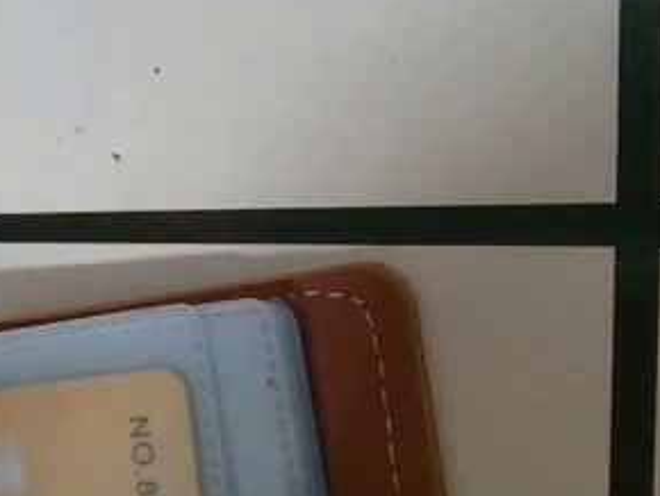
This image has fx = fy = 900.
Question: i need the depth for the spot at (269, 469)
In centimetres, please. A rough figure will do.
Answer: 9 cm

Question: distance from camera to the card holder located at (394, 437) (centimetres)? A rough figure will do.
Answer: 9 cm

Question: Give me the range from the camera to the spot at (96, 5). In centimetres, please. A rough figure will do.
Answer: 11 cm

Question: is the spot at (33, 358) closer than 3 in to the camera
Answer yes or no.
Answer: No

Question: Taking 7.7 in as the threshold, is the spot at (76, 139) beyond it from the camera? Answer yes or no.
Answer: No

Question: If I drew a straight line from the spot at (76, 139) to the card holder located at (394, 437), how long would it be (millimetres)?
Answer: 56 mm

